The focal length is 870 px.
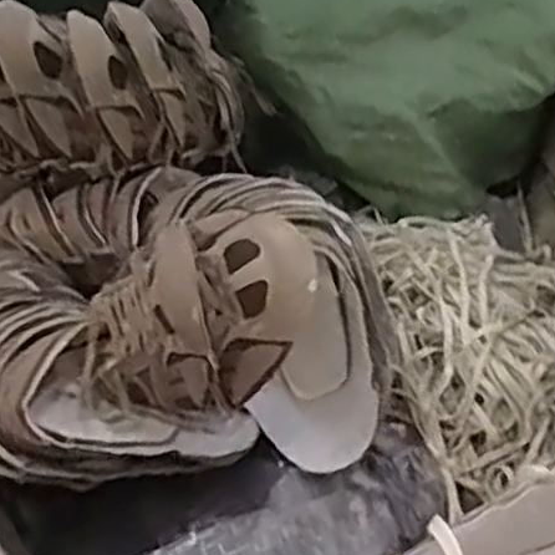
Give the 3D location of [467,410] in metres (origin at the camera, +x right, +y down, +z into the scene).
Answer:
(0.184, 0.128, 0.840)

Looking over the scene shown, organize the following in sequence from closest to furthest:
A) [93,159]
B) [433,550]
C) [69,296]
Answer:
1. [433,550]
2. [69,296]
3. [93,159]

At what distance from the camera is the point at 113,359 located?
80.3cm

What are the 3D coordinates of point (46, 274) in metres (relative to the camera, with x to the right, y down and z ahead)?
(-0.231, -0.004, 0.895)

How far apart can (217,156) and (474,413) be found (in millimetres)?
447

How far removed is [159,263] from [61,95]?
13.11 inches

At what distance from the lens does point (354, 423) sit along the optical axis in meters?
0.79

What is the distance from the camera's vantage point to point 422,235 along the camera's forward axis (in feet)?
3.26

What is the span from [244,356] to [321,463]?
0.12 metres

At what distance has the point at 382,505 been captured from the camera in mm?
787

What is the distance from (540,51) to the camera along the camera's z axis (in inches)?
42.25

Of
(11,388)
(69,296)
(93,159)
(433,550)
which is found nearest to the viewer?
(433,550)

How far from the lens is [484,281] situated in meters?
0.92

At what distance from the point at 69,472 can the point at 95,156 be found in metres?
0.38

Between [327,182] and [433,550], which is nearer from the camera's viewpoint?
[433,550]

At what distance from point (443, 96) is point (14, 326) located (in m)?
0.57

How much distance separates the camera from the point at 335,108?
1.05 metres

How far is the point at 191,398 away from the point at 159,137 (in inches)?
13.53

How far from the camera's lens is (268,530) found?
753mm

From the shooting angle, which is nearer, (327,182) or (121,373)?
(121,373)

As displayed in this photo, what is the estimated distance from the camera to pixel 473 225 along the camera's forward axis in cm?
100.1

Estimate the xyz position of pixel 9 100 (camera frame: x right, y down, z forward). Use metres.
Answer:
(-0.281, -0.187, 0.928)
